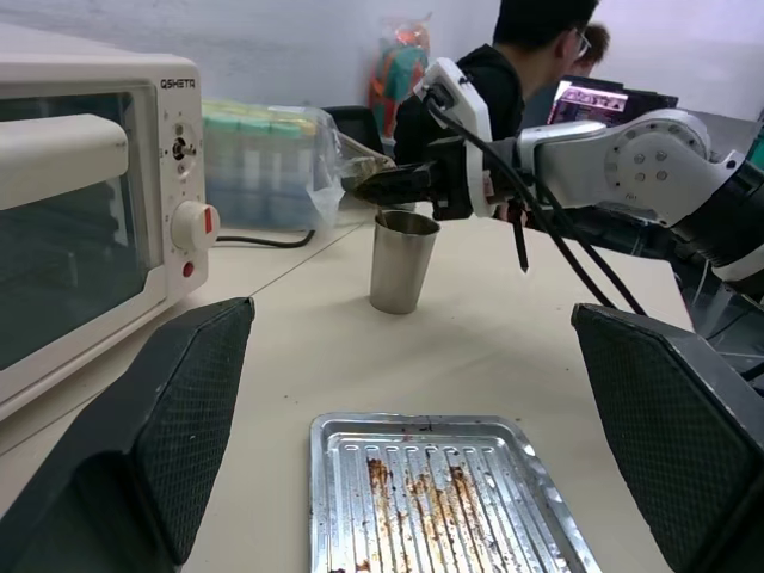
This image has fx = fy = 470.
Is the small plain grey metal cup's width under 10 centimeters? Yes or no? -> Yes.
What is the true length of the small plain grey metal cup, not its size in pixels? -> 9.6 centimeters.
